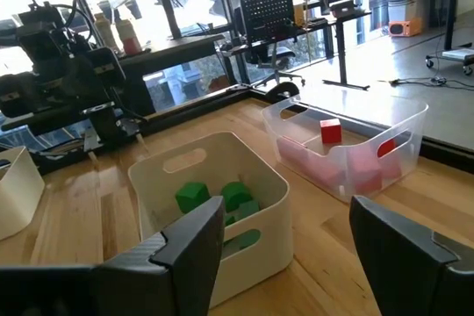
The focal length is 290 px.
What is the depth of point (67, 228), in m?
0.408
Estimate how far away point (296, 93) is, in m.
0.713
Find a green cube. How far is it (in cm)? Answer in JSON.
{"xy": [192, 196], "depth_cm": 35.9}
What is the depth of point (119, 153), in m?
0.628
